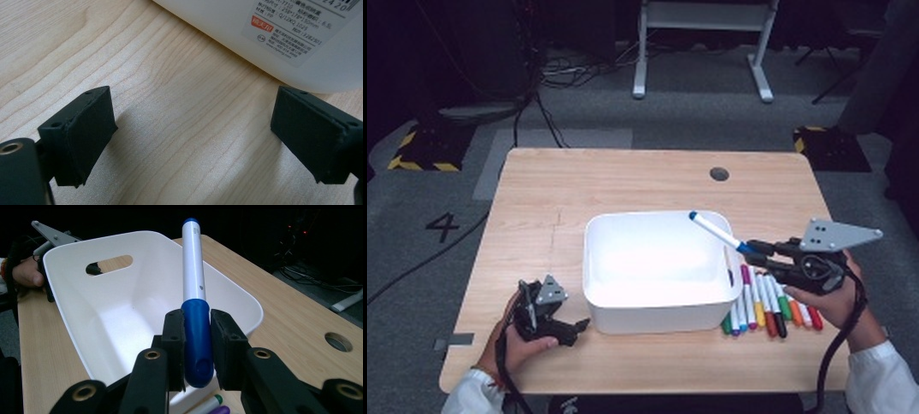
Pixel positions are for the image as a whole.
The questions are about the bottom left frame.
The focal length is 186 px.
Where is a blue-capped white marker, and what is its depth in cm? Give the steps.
Pixel: (194, 299)
Edges: (182, 303), (206, 302)
Size in the image = √((206 − 182)² + (303 − 302)²) = 24 px
True size ≈ 1.7 cm
Distance = focal length × true size / size in the image = 186 × 1.7 / 24 = 13.2 cm
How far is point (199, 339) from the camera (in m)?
0.097
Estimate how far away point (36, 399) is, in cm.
25.0
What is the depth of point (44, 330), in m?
0.331
